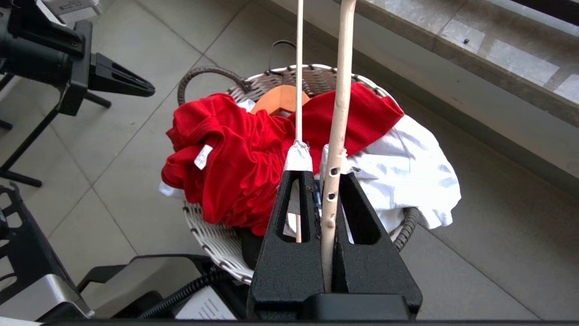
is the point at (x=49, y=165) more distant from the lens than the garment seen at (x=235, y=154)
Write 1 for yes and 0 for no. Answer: 1
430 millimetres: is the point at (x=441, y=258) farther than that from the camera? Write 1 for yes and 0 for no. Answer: 1
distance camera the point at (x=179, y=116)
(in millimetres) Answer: Estimated at 398 millimetres.
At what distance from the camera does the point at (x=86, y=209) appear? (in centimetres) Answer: The camera is 101.9 centimetres from the point at (x=86, y=209).
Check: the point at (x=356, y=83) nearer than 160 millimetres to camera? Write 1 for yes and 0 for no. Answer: 0
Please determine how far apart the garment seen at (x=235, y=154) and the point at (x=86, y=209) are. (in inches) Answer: Close to 36.7 inches.
